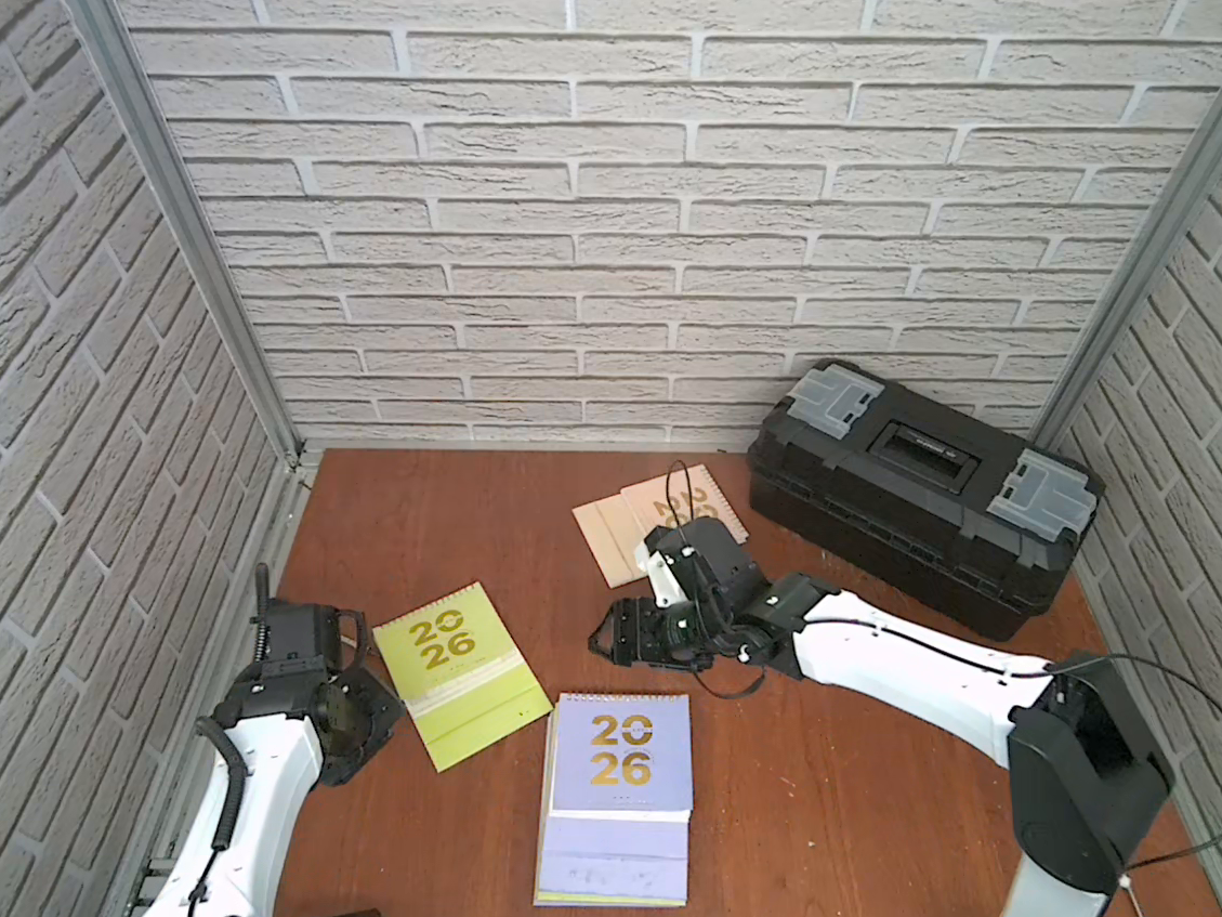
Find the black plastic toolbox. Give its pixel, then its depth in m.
(972, 522), 0.928 m
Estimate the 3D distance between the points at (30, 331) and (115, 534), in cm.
22.7
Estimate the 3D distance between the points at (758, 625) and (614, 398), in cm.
64.6
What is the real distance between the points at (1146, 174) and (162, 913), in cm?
119.9
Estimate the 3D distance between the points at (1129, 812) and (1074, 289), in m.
0.826
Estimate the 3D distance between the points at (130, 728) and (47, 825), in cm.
14.0
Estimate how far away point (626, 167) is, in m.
0.934
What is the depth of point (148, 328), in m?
0.910
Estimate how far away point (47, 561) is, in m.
0.747
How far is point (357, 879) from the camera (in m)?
0.834
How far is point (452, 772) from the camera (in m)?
0.901
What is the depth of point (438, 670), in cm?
96.0
